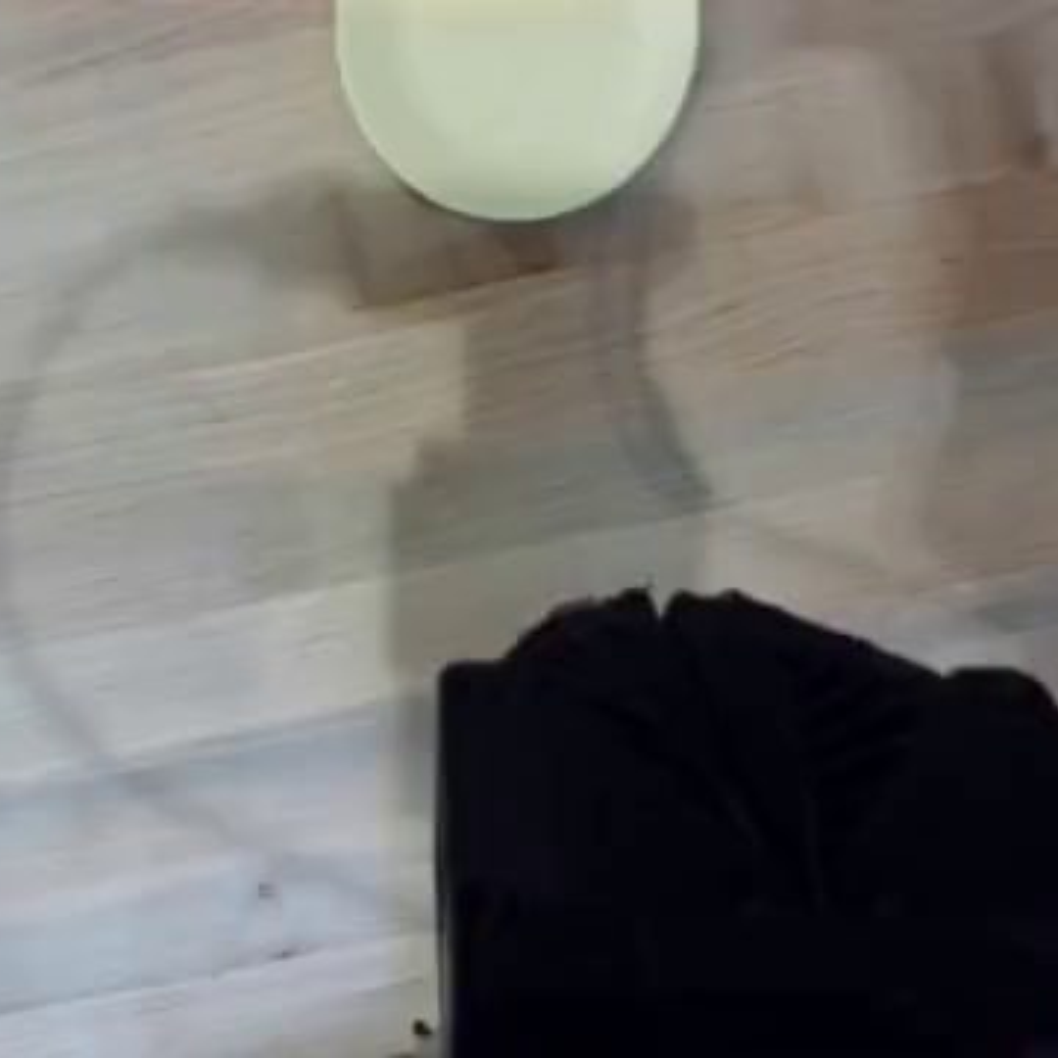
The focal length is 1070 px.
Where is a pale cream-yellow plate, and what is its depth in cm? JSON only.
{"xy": [518, 86], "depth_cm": 34.8}
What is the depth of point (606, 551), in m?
0.380
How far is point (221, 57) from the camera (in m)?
0.346
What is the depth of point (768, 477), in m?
0.376
